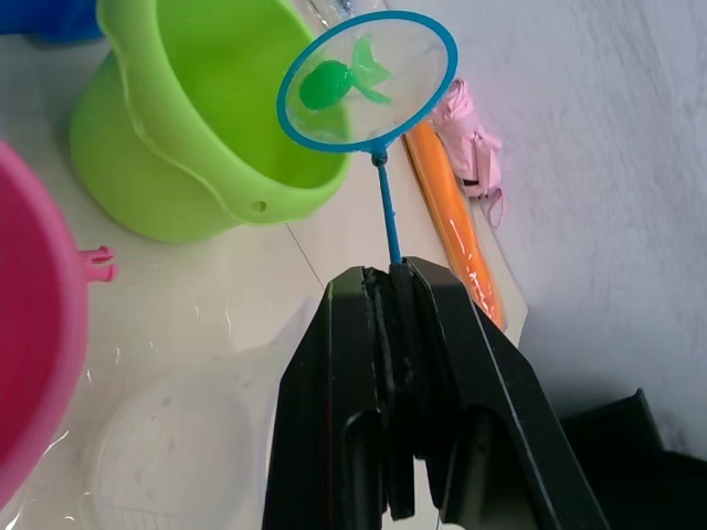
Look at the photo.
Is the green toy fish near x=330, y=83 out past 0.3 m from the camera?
No
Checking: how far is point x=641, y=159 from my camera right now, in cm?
~61.7 cm
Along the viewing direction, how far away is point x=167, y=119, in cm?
~15.6 cm
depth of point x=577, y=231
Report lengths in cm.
~69.8 cm
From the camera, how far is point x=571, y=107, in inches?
~24.6 in
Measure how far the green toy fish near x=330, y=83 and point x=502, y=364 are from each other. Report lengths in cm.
~16.1 cm
